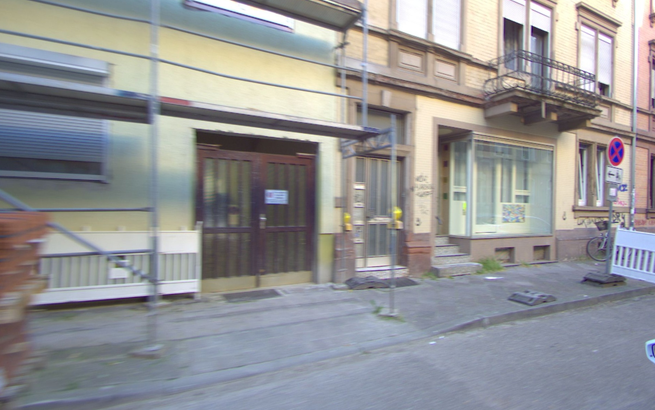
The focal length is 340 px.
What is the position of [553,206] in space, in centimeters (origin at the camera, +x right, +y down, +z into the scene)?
(655, 5, 980)

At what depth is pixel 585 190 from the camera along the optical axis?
35.1ft

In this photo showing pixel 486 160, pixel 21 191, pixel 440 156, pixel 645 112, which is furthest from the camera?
pixel 645 112

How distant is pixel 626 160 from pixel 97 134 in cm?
1524

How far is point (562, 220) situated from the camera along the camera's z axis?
999 cm

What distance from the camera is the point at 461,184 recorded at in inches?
354

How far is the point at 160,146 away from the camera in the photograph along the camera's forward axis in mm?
5205

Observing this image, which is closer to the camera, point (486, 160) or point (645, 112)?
point (486, 160)

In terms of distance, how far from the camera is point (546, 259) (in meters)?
9.50

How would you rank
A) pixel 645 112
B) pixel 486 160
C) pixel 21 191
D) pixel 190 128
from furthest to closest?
pixel 645 112 → pixel 486 160 → pixel 190 128 → pixel 21 191

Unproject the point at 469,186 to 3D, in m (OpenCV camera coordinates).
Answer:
(3.42, -0.43, 8.21)

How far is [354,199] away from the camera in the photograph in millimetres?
6935

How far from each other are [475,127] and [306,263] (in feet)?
17.2

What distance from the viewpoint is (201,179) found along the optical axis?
563 cm

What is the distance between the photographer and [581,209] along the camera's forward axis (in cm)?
1042

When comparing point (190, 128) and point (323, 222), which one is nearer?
point (190, 128)

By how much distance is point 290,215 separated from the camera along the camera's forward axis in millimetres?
7666

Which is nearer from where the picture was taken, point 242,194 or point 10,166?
point 10,166

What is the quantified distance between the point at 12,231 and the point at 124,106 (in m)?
2.17

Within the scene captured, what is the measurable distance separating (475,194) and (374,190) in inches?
151

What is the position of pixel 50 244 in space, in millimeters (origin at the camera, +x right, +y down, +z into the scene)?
(-3659, 507, 4551)

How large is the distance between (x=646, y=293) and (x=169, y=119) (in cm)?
935

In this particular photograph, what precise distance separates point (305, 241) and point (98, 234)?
10.7 ft
